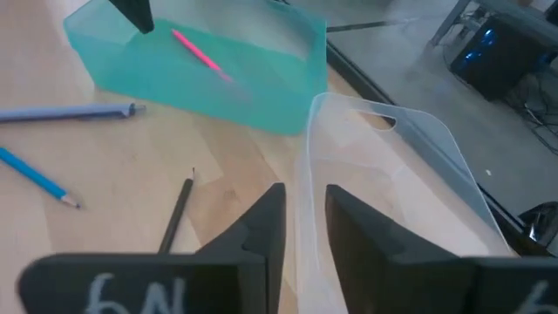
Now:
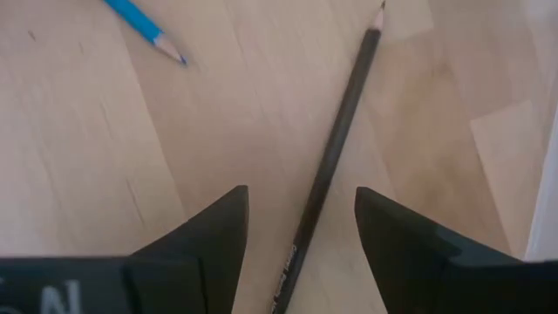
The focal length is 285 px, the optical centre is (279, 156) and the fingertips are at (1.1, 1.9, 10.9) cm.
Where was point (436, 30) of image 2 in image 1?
[225, 176]
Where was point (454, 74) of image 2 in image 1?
[237, 196]
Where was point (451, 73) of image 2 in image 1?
[236, 197]
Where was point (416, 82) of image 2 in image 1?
[216, 202]
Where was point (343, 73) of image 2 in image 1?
[173, 202]
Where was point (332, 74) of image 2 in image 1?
[169, 203]
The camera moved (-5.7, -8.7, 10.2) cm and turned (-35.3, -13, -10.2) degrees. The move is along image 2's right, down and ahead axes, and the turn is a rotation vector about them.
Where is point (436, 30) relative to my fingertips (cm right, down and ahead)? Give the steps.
In image 1: (225, 176)
Lens distortion: small
Corrected for the turn = (225, 176) rotated by (35.3, 13, 10.2) degrees = (303, -21)
Disparity in x = 303 - 436 = -133 px
Pixels from centre = 303 - 279 = 24 px
Depth = (focal length × move right - pixels from centre × move ahead) / disparity = (285 × (-5.7) - 24 × 10.2) / (-133) = (-1624.5 - 244.8) / (-133) = -1869.3 / (-133) = 14.1 cm
Right of the camera = (x - centre x) × depth / focal length = (436 - 279) × 14.1 / 285 = 7.8 cm
Down from the camera = (y - centre y) × depth / focal length = (30 - 156) × 14.1 / 285 = -6.2 cm
From the fingertips = (right, down, depth) - fingertips = (7.8, -6.2, 14.1) - (1.1, 1.9, 10.9) = (6.7, -8.1, 3.2) cm
If I closed now, would that point be between the fingertips? no
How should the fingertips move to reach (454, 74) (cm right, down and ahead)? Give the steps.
In image 1: (237, 196)
Lens distortion: small
Corrected for the turn = (237, 196) rotated by (35.3, 13, 10.2) degrees = (313, 6)
Disparity in x = 313 - 454 = -141 px
Pixels from centre = 313 - 279 = 34 px
Depth = (focal length × move right - pixels from centre × move ahead) / disparity = (285 × (-5.7) - 34 × 10.2) / (-141) = (-1624.5 - 346.8) / (-141) = -1971.3 / (-141) = 14.0 cm
Right of the camera = (x - centre x) × depth / focal length = (454 - 279) × 14.0 / 285 = 8.6 cm
Down from the camera = (y - centre y) × depth / focal length = (74 - 156) × 14.0 / 285 = -4.0 cm
From the fingertips = (right, down, depth) - fingertips = (8.6, -4.0, 14.0) - (1.1, 1.9, 10.9) = (7.5, -5.9, 3.1) cm
If I closed now, would that point be between the fingertips? no
